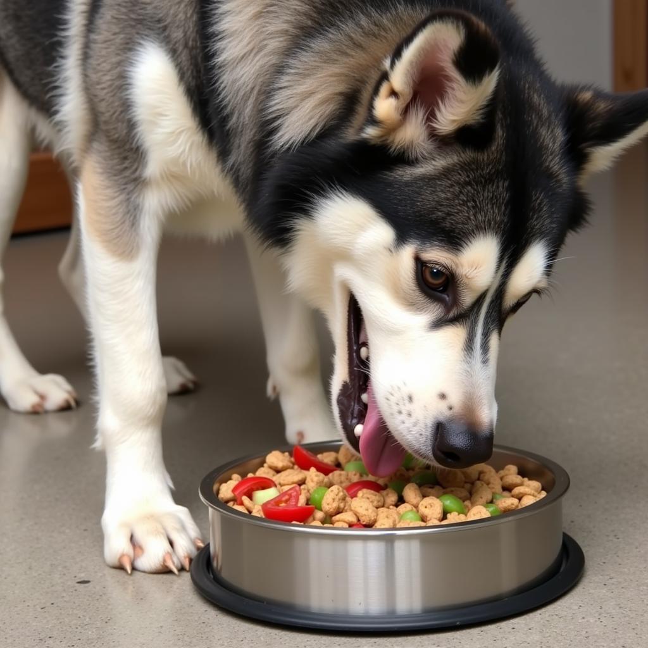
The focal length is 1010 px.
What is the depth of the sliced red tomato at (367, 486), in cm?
60.7
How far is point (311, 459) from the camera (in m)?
0.646
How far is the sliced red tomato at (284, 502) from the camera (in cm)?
56.6
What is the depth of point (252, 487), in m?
0.606
